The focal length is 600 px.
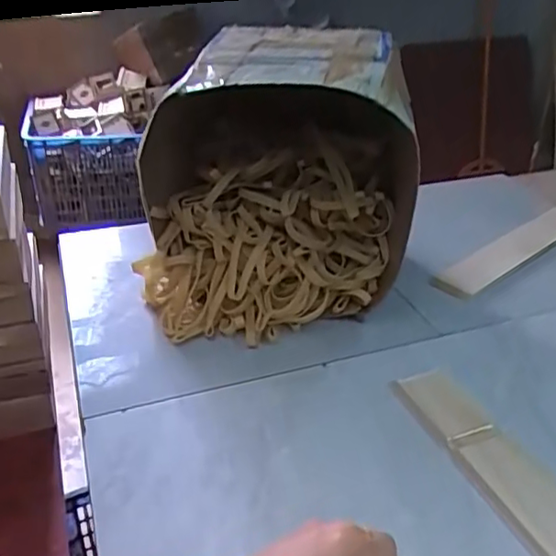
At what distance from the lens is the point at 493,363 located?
638 millimetres

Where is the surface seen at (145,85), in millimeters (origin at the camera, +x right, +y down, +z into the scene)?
(-406, -589, 1824)

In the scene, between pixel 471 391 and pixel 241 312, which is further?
pixel 241 312

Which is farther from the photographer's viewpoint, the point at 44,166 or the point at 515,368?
the point at 44,166

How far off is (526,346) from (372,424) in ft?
0.74

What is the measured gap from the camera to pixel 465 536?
0.46 m

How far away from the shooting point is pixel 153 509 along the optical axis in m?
0.48

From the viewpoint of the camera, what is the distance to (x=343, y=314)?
70.3 cm

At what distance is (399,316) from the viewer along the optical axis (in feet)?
2.27

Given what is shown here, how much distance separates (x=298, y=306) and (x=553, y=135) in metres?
0.99

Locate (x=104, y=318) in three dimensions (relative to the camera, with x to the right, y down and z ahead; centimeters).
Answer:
(-20.4, 4.8, 70.0)

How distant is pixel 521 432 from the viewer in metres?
0.55

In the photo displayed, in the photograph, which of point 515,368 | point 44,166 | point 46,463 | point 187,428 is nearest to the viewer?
point 187,428

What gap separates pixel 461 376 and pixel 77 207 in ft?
5.18

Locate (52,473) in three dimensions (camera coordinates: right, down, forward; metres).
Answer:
(-0.324, 0.282, 0.858)

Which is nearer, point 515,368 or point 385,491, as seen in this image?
point 385,491

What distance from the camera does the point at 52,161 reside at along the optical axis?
5.926 ft

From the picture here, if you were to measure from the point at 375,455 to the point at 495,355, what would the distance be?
0.686 ft

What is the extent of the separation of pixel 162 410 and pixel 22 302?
307 millimetres

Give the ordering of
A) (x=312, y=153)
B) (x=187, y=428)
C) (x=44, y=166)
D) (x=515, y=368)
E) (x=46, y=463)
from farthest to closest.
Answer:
1. (x=44, y=166)
2. (x=46, y=463)
3. (x=312, y=153)
4. (x=515, y=368)
5. (x=187, y=428)

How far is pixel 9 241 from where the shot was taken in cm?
72.1

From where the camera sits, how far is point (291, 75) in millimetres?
592

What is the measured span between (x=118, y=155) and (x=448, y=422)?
159.8 cm
